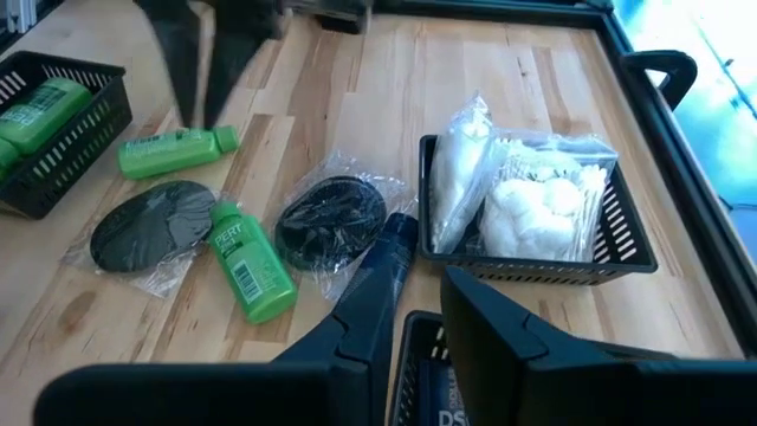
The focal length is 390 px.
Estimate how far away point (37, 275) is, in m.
0.286
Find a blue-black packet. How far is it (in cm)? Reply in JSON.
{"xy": [440, 402], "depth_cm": 23.3}
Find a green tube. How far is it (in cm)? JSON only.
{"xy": [40, 113], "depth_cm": 31.9}
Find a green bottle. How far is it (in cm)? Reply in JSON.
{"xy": [258, 278], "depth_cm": 26.3}
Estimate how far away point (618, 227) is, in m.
0.280
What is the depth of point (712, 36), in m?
2.146
